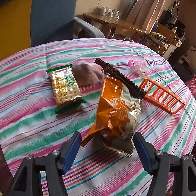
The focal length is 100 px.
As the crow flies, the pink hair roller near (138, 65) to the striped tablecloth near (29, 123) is 30.6 centimetres.
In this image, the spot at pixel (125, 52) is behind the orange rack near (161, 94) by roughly 13.0 centimetres.
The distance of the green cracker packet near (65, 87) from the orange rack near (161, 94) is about 22.5 centimetres.
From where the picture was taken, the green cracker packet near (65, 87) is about 17.2 centimetres away.
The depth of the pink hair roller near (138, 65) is 26.6 centimetres.
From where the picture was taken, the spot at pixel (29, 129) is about 12.9 centimetres away.
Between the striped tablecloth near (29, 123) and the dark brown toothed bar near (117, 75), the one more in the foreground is the striped tablecloth.
